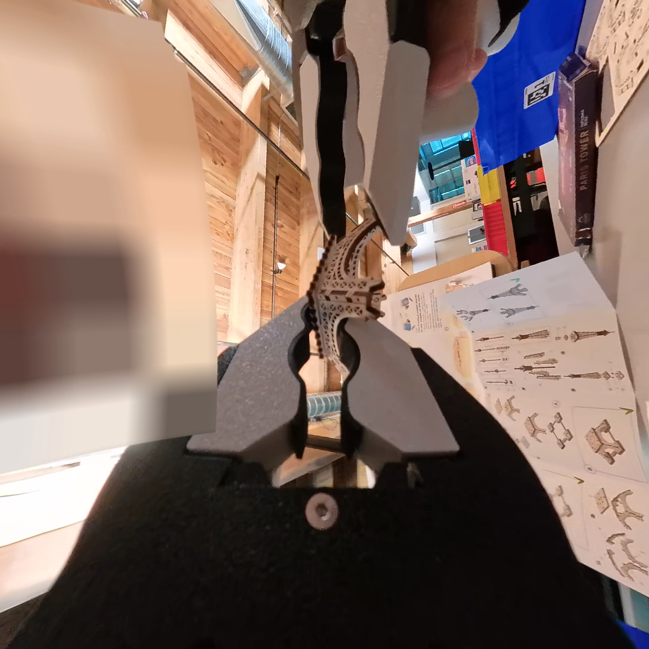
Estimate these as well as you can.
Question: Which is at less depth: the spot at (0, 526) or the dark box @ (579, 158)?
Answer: The dark box @ (579, 158).

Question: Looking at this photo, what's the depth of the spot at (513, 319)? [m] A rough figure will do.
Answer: 0.37 metres.

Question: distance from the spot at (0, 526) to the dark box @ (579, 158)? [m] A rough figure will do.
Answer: 2.08 metres.

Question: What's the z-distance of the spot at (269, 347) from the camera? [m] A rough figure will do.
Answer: 0.10 metres.

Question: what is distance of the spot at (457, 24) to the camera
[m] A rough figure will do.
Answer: 0.10 metres.

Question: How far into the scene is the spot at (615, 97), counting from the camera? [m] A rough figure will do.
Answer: 0.22 metres.

